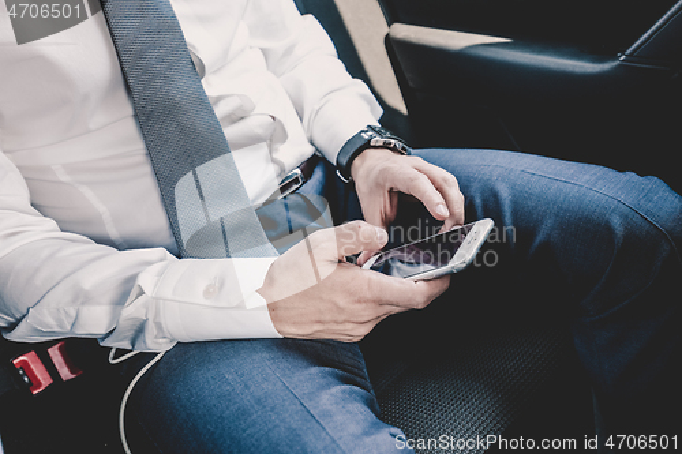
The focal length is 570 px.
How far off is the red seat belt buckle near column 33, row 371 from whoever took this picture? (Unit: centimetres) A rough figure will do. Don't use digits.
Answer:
Forty-five centimetres
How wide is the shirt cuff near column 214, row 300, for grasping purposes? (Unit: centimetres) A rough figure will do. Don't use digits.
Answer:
Six centimetres
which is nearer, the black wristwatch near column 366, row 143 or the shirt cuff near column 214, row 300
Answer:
The shirt cuff
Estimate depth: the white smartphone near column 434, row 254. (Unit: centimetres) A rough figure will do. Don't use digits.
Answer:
Fifty-one centimetres
